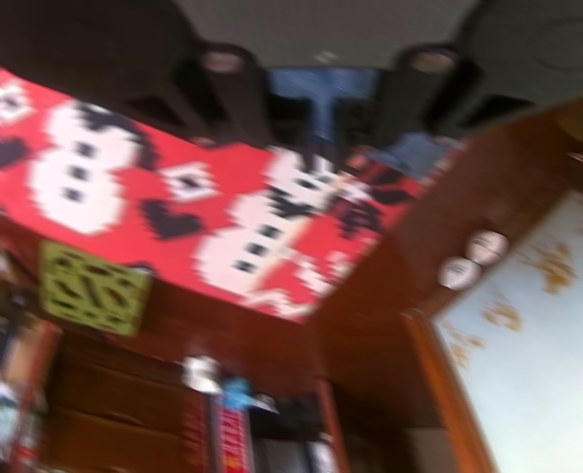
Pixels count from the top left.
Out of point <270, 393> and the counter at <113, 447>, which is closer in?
The counter at <113, 447>
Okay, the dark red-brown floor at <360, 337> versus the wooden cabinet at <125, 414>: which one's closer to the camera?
The wooden cabinet
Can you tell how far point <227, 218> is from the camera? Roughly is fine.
231mm
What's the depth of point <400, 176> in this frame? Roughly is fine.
222mm
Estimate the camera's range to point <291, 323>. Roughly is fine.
1167mm
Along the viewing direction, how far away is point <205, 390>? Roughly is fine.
1210mm
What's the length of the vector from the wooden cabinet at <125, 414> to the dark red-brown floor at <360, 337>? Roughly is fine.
890mm
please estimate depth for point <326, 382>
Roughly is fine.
1414mm
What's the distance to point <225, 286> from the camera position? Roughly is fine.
269mm
